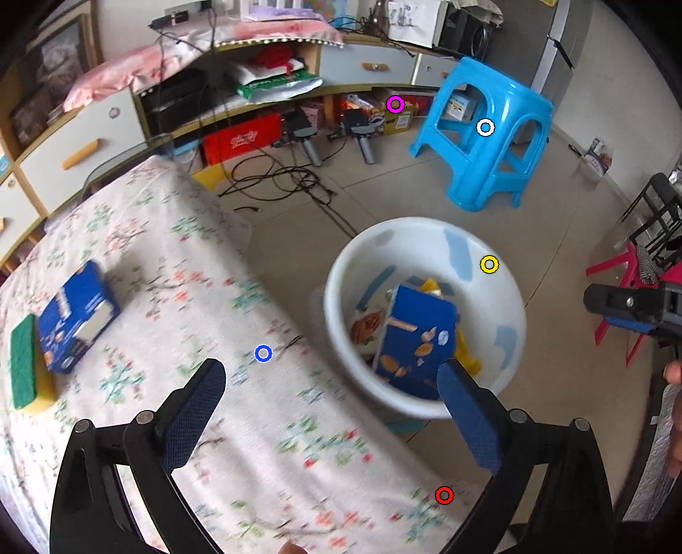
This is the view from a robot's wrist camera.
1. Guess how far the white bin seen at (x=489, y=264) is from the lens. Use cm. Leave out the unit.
24.2
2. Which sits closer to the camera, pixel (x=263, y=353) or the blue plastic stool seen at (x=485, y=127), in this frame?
pixel (x=263, y=353)
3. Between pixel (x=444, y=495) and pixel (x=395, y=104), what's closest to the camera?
pixel (x=444, y=495)
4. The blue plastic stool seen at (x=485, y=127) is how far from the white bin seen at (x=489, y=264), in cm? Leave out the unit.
64.2
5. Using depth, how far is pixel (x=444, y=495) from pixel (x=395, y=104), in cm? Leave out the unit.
122.1
